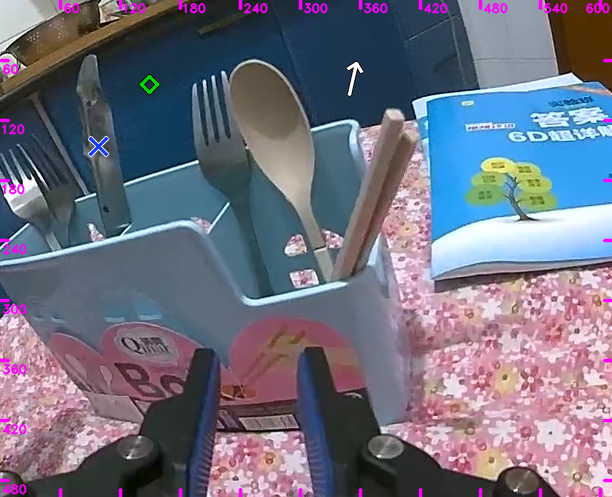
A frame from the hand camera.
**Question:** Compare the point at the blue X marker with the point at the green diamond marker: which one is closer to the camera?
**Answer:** the point at the blue X marker

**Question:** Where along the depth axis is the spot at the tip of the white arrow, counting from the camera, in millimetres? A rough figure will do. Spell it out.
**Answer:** nine hundred eighty-five millimetres

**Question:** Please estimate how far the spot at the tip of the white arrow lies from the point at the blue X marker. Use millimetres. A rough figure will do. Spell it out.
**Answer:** eight hundred ninety-one millimetres

